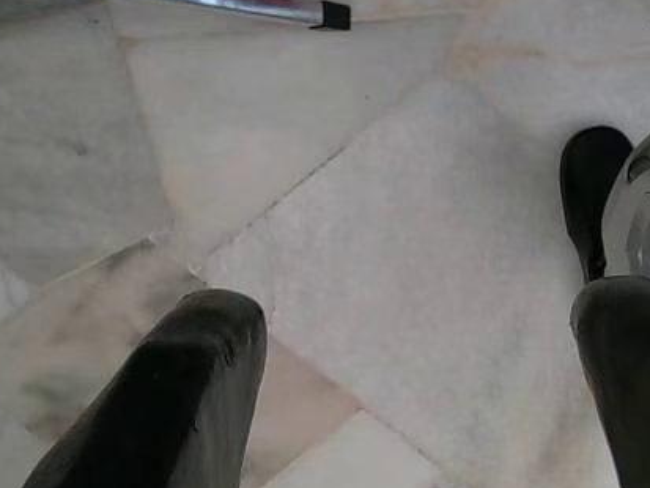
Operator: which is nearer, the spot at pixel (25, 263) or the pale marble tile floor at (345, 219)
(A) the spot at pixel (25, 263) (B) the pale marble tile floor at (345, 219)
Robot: (B) the pale marble tile floor at (345, 219)
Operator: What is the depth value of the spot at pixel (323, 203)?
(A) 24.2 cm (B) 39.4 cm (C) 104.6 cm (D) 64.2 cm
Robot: (D) 64.2 cm
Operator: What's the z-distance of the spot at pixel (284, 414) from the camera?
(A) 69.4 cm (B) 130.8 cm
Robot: (A) 69.4 cm
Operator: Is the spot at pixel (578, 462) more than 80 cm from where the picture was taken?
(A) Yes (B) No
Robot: (B) No
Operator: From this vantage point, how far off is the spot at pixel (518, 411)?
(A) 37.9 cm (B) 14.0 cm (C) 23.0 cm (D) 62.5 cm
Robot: (D) 62.5 cm
